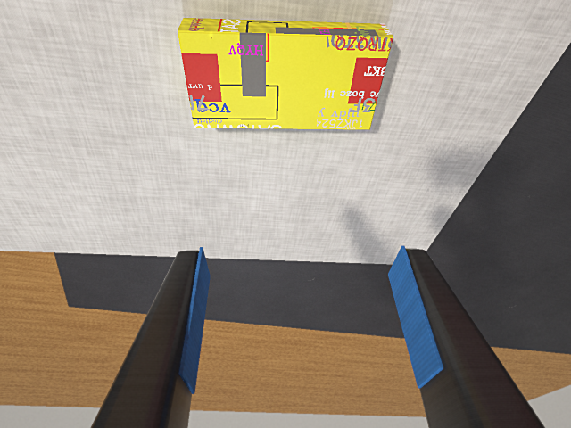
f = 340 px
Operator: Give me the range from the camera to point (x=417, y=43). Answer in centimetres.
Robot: 20.3 centimeters
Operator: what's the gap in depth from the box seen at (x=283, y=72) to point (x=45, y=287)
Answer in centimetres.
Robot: 182.2 centimeters
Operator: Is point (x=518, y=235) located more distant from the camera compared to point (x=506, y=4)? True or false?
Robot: true
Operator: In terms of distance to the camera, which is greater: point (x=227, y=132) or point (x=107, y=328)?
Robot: point (x=107, y=328)
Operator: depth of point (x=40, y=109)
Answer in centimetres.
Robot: 22.2 centimeters
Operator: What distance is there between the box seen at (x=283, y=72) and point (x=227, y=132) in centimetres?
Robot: 6.8 centimeters
